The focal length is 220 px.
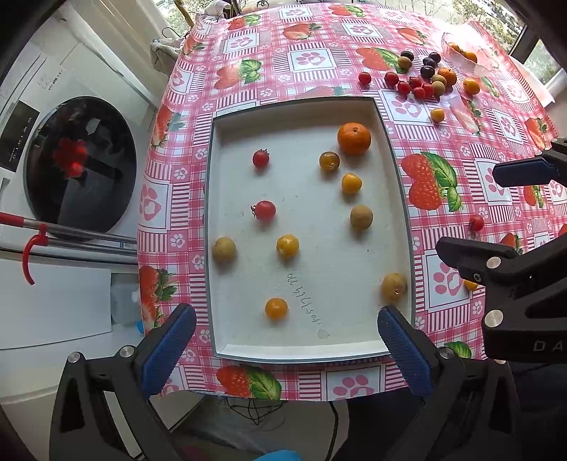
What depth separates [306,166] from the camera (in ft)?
0.808

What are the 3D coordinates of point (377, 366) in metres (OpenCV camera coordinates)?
(0.106, 0.143, 0.206)

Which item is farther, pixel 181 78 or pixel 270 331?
pixel 181 78

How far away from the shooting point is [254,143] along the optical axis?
262 millimetres

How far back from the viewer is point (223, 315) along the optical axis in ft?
0.781

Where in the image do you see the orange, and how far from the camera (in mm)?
(354, 138), 211 mm

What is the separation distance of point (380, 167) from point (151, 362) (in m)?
0.271

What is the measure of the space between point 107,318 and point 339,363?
31.37 inches

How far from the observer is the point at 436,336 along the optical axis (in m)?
0.199

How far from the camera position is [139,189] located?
0.721 meters

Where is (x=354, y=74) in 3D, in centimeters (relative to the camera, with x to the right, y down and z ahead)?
(10.8, -26.1, 25.6)

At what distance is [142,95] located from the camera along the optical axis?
84.9 cm

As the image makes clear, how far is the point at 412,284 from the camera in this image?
7.26 inches

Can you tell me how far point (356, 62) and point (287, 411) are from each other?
111.6cm

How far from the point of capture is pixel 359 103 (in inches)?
8.73

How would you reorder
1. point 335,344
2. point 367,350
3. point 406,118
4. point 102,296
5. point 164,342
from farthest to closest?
1. point 102,296
2. point 406,118
3. point 335,344
4. point 367,350
5. point 164,342

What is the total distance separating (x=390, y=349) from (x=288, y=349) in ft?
0.511

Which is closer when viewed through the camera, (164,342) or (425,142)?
(164,342)
